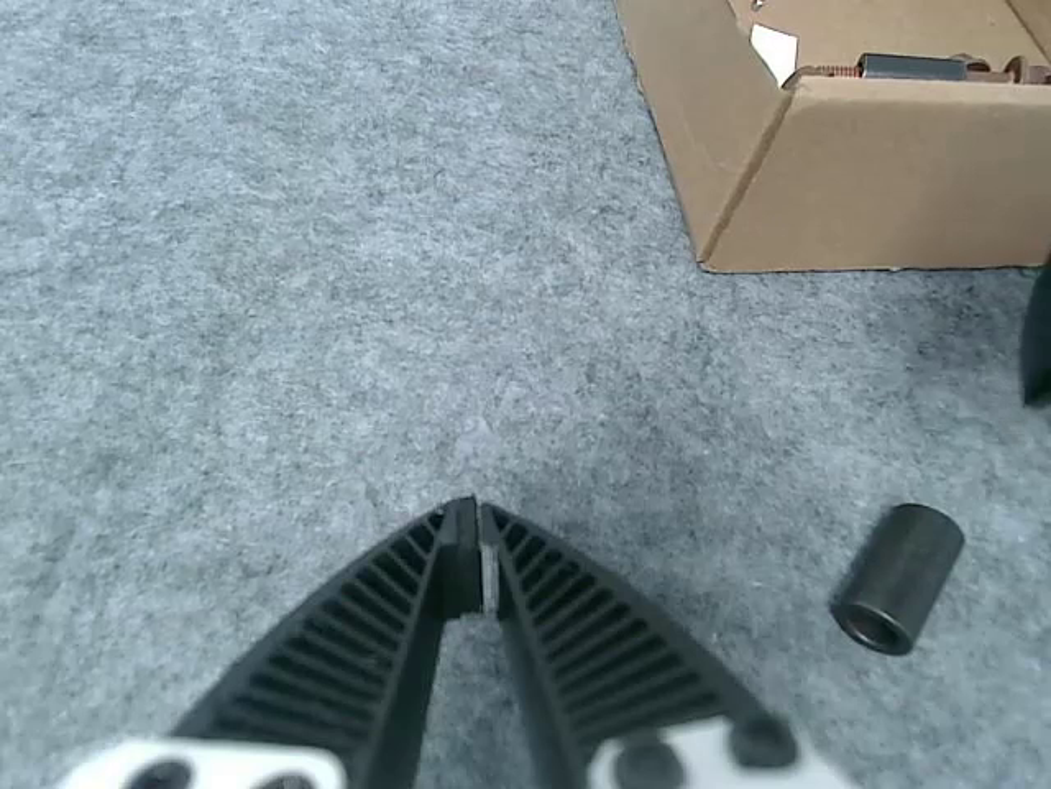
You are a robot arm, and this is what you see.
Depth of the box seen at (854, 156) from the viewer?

roughly 17.3 cm

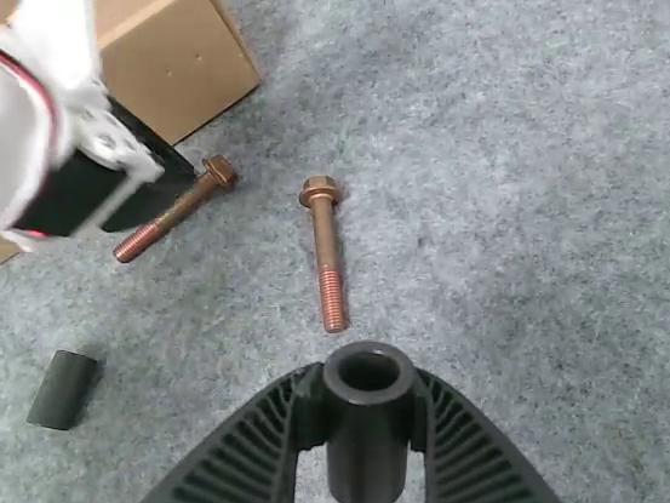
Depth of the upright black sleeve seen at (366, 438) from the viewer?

roughly 11.7 cm

